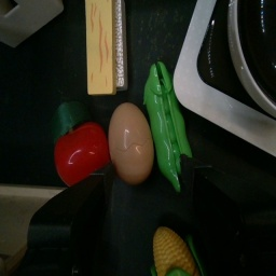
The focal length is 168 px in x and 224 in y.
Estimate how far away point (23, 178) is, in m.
0.22
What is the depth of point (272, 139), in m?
0.14
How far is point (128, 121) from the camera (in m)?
0.15
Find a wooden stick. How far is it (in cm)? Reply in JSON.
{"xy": [106, 45], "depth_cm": 16.1}
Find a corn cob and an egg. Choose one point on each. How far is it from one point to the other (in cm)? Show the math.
Corn cob: pixel (172, 250), depth ≈ 16.0 cm
Egg: pixel (131, 142), depth ≈ 14.6 cm
Offset across the image ≈ 8.7 cm
Depth offset = 16.0 - 14.6 = 1.4 cm
Straight-line distance = √(offset across the image² + depth offset²) = √(8.7² + 1.4²) = 8.8 cm
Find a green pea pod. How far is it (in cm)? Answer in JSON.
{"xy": [167, 125], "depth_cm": 16.0}
